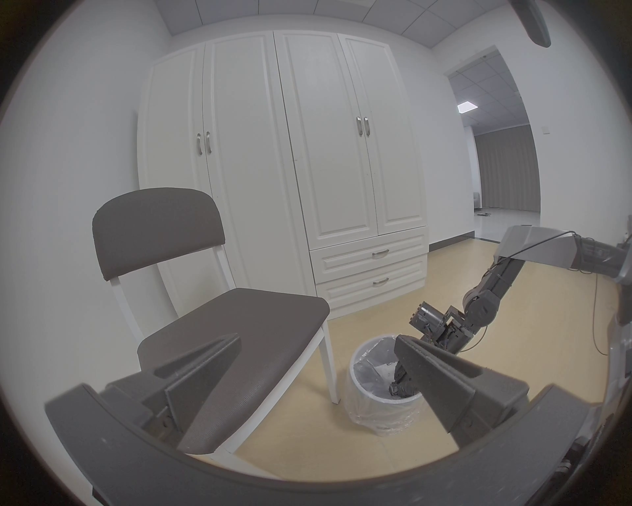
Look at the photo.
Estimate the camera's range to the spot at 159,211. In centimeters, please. 35.5 centimeters
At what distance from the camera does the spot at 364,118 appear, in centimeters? 74.8 centimeters
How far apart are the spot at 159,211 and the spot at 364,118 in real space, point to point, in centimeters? 99.7 centimeters
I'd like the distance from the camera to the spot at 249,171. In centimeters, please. 70.2 centimeters
